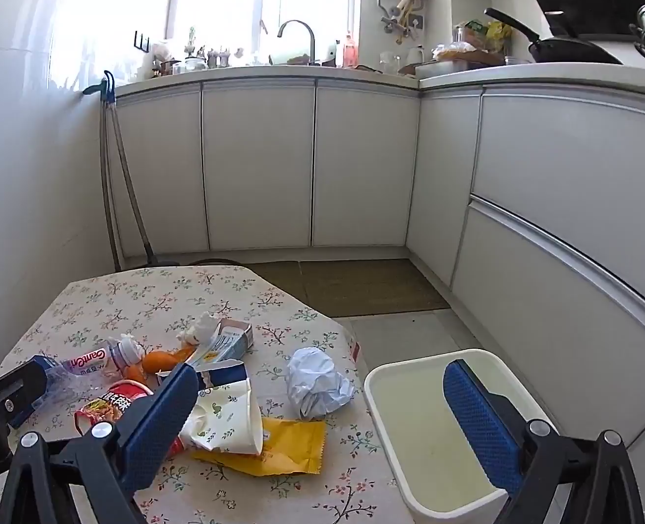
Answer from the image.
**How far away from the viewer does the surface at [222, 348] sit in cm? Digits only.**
36.4

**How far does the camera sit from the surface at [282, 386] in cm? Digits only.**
34.9

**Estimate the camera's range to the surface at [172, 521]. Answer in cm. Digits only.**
17.2

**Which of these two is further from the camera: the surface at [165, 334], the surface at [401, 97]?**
surface at [401, 97]

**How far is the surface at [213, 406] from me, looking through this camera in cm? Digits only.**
26.9

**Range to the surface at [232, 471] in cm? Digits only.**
23.7

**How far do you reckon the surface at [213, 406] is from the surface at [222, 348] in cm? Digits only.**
10.3

